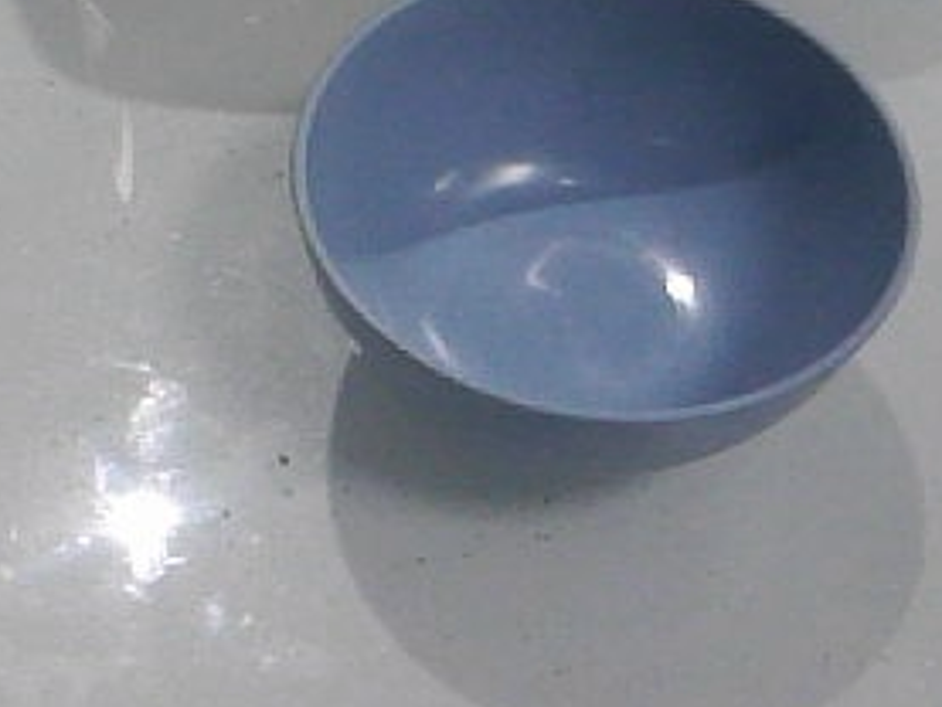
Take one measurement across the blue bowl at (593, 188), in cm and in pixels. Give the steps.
Real size ≈ 13.5 cm
Edge pixels: (300, 123), (907, 261)
Size in pixels = sqrt((907 - 300)^2 + (261 - 123)^2) = 622 px
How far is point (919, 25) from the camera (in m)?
0.47
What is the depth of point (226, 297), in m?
0.42
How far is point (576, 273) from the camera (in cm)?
41.7
